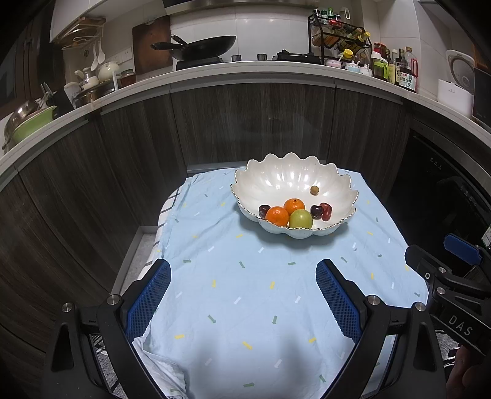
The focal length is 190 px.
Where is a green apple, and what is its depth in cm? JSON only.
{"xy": [300, 218], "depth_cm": 34.2}
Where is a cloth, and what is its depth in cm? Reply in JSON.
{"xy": [244, 319], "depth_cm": 24.9}
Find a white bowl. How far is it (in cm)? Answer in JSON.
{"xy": [273, 180], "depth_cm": 49.9}
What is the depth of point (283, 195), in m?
0.471
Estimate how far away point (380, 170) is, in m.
0.727
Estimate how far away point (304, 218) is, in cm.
34.2
